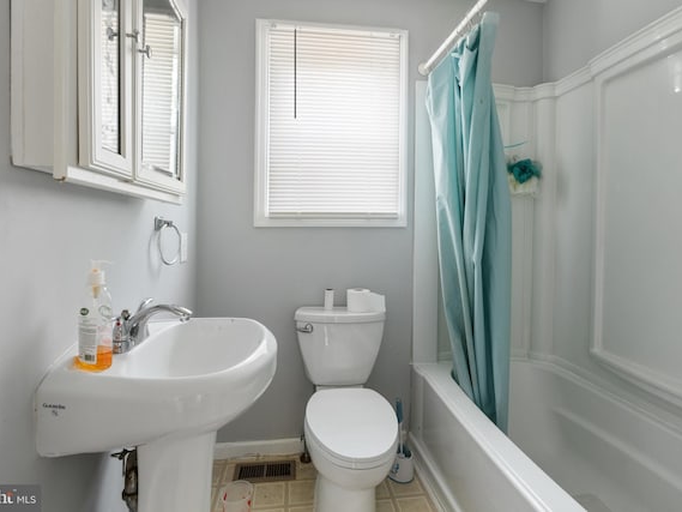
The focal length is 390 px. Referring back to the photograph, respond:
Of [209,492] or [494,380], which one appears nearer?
[209,492]

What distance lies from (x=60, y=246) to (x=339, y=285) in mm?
1330

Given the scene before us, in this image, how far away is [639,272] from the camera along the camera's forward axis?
1.53m

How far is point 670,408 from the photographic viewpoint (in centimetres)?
139

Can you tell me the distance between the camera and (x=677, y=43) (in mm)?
1363

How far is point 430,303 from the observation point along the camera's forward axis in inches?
79.0

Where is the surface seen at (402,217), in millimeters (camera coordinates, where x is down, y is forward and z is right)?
(-200, 2031, 318)

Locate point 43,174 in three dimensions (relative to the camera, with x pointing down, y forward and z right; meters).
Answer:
(-0.16, 0.76, -0.58)

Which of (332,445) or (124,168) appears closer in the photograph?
(124,168)

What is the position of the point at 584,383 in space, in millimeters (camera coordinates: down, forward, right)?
(577, 1770, 1106)

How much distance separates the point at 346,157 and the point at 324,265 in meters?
0.57

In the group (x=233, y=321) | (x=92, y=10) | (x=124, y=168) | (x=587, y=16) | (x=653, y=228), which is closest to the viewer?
(x=92, y=10)

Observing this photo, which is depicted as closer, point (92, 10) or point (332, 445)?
point (92, 10)

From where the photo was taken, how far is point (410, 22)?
79.2 inches

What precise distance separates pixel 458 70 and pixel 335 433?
4.92 ft

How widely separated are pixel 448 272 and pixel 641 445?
952 mm

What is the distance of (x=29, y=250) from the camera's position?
2.37ft

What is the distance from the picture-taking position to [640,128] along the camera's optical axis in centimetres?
153

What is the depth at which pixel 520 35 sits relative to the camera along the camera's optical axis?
6.87 feet

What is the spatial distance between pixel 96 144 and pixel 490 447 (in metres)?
1.36

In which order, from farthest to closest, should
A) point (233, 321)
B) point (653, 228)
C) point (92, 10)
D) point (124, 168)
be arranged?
point (653, 228)
point (233, 321)
point (124, 168)
point (92, 10)

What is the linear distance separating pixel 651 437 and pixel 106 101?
2007 mm

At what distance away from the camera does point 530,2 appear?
2.10m
